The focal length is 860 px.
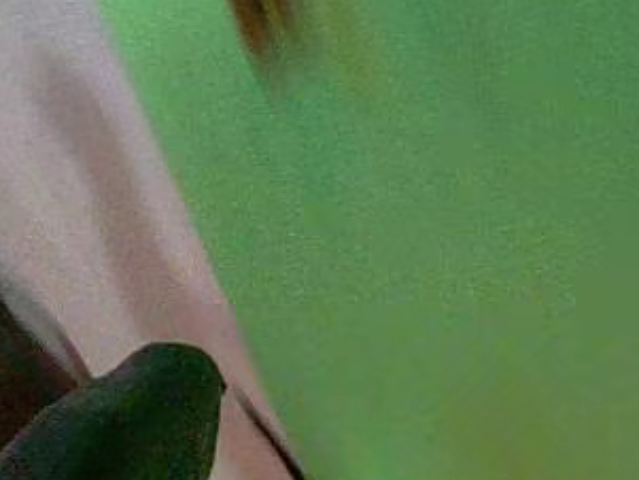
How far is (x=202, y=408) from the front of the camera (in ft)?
0.313

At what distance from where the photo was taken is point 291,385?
256mm

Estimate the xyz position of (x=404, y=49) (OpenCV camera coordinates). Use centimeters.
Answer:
(1.2, -2.7, 12.4)

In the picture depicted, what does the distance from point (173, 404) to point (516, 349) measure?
7.3 cm

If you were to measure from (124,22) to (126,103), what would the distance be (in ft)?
0.108

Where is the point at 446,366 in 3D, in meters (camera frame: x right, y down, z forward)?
(0.025, 0.025, 0.167)

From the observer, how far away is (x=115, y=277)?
358 millimetres

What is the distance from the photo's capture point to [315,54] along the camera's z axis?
0.469 ft

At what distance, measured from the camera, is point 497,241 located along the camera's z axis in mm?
130

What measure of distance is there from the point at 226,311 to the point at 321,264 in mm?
83

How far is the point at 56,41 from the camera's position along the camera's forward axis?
0.829 feet

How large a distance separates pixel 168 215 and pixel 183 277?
0.090 ft

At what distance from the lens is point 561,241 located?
0.118 meters

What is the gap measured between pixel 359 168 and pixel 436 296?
27 millimetres

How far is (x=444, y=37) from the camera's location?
0.380ft

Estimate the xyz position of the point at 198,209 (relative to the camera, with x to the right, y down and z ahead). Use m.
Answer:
(-0.032, -0.008, 0.235)

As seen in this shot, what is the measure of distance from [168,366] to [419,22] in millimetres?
58

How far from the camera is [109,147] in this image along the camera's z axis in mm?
268
